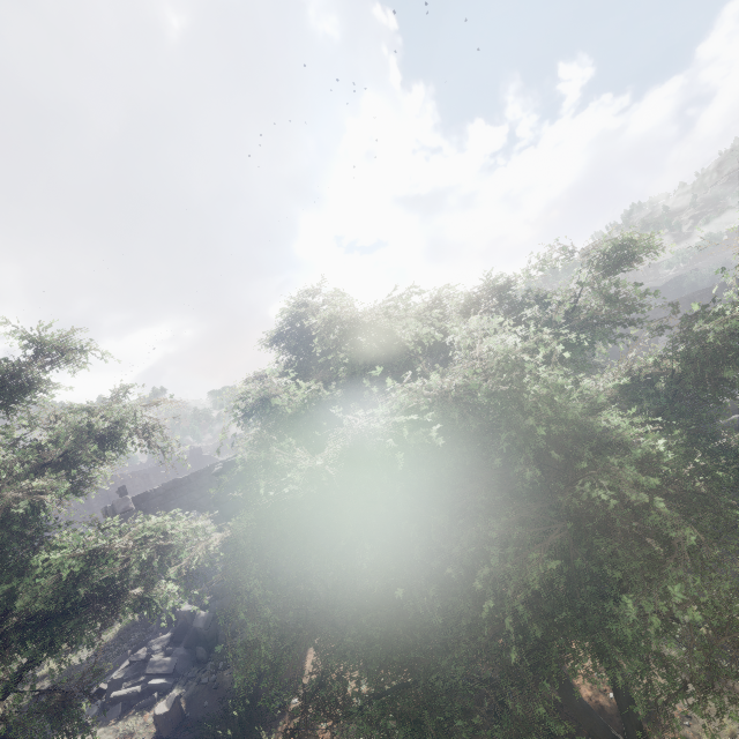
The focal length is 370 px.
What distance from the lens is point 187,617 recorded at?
35.9 ft

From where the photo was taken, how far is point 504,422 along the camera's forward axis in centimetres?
236

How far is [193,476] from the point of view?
55.3 ft

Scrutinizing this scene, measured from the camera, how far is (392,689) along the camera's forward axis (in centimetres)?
389

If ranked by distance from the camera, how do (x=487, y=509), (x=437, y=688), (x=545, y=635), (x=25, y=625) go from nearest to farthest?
(x=487, y=509), (x=545, y=635), (x=437, y=688), (x=25, y=625)

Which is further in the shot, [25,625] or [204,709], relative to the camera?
[204,709]

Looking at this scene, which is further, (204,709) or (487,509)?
(204,709)

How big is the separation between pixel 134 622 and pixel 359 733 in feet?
47.5

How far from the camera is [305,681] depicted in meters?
8.17

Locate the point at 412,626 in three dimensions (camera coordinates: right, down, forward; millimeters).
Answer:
(559, 3316, 4770)

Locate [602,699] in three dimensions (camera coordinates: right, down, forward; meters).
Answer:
(3.94, 5.58, 6.25)

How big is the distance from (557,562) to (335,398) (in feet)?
8.34

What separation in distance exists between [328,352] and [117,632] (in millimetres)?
13802

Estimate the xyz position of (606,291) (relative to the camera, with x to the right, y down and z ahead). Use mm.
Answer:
(2727, -896, 4246)

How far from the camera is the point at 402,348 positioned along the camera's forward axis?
5.27 metres

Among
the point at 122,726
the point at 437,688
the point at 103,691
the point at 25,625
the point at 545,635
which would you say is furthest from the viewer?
the point at 103,691

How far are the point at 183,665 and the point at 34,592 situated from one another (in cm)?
830

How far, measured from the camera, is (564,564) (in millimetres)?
3564

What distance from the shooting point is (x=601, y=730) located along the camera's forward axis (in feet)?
15.8

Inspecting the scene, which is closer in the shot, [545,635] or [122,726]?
[545,635]

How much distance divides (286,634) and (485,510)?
406cm

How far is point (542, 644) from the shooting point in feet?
10.9

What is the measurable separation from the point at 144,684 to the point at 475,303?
12.5 m
